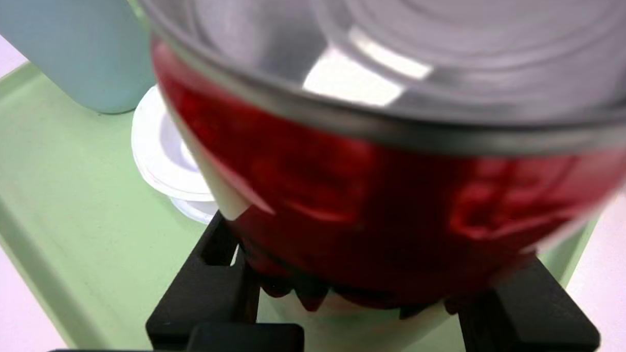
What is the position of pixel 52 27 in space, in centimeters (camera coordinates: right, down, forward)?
(-13.8, -7.9, 17.9)

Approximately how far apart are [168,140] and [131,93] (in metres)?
0.074

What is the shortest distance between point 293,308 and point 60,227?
0.154m

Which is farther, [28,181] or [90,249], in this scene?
[28,181]

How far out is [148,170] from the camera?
0.569ft

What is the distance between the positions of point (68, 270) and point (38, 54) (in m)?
0.123

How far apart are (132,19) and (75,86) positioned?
2.22 inches

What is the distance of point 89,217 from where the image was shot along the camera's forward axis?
203 mm

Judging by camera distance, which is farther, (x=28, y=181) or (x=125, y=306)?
(x=28, y=181)

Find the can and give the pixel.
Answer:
[380, 196]

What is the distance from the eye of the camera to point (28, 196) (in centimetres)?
21.7

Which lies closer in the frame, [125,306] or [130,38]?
[125,306]

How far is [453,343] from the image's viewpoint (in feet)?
0.468

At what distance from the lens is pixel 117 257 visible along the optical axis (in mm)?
186

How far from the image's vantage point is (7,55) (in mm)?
306

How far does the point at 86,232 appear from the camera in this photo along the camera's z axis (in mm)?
197

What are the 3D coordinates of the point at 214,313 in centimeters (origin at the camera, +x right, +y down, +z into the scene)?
(-2.1, 3.0, 7.2)

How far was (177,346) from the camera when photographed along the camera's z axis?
2.70 inches
